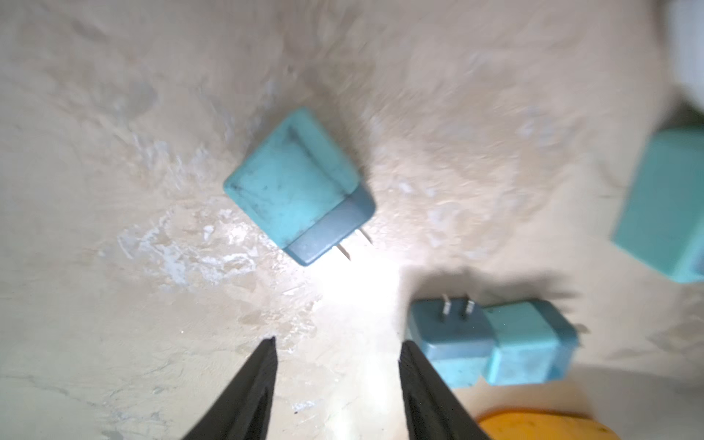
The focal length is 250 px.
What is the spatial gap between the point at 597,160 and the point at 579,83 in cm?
3.8

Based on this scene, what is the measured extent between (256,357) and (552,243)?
0.514 feet

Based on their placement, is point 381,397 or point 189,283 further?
point 381,397

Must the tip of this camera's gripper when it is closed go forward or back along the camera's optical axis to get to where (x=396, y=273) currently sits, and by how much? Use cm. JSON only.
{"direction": "forward", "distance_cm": 4.7}

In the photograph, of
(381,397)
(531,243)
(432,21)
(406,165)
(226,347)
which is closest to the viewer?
(432,21)

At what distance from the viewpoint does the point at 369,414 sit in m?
0.203

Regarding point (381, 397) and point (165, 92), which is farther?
point (381, 397)

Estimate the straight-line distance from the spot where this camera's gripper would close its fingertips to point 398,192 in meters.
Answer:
0.071

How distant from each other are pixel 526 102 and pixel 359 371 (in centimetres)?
18.0

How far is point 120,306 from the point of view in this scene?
14.5 centimetres

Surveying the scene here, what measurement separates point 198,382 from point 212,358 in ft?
0.097

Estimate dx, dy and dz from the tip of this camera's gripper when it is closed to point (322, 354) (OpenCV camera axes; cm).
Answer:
(-1.5, 3.9, 7.4)

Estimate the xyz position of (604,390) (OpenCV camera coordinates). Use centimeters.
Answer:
(20.8, 13.1, 19.6)

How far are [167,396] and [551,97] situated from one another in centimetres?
29.4

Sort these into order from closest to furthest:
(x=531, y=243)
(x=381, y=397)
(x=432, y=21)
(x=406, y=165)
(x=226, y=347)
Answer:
(x=432, y=21) → (x=406, y=165) → (x=531, y=243) → (x=226, y=347) → (x=381, y=397)

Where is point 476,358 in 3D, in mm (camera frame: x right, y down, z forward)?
(71, 72, 131)

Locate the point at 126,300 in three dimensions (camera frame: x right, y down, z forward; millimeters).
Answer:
(-127, 47, 143)

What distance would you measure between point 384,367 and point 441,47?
0.183 m

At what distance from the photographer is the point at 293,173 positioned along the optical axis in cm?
8.4

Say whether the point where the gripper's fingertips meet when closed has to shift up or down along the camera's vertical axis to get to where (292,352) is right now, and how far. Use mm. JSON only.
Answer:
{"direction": "down", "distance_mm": 37}

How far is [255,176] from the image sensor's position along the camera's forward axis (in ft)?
0.279

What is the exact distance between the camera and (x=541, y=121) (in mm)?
108

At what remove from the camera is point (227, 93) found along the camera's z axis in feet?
0.323

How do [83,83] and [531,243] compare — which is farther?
[531,243]

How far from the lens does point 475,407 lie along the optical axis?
205 mm

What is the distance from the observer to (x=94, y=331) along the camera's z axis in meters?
0.153

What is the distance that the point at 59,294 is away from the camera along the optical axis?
0.140 m
